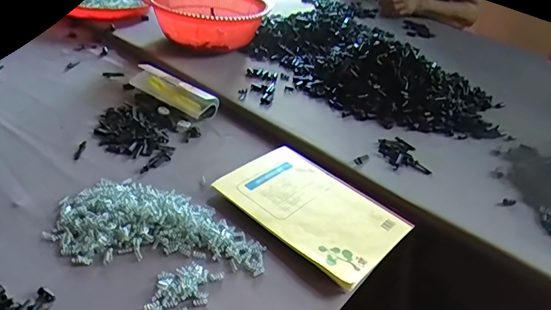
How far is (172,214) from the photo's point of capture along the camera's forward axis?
463 mm

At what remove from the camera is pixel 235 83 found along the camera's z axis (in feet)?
2.505

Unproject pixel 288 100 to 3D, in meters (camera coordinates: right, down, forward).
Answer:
(0.022, -0.094, 0.737)

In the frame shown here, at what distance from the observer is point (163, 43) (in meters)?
0.865

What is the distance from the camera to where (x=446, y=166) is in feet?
1.972

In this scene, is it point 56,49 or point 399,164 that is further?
point 56,49

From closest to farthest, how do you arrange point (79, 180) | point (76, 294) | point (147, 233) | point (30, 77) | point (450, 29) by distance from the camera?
point (76, 294), point (147, 233), point (79, 180), point (30, 77), point (450, 29)

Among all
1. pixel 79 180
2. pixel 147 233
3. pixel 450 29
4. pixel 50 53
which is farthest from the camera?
pixel 450 29

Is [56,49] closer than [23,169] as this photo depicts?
No

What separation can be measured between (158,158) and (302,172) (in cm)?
19.4

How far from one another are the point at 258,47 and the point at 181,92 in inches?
10.12

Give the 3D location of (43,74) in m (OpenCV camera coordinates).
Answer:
(-0.406, -0.141, 0.746)

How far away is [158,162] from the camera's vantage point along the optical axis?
0.564 meters

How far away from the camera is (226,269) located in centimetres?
43.1

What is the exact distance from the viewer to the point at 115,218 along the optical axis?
0.449 metres

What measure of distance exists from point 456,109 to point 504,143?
0.097 meters

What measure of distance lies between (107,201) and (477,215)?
0.453 m

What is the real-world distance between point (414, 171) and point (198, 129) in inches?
12.66

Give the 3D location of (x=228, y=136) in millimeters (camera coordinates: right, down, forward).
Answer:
(-71, -27, 639)

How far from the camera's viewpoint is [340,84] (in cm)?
75.9

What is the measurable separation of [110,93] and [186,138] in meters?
0.185

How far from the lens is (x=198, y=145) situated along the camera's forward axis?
24.04 inches

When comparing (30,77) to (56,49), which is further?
(56,49)
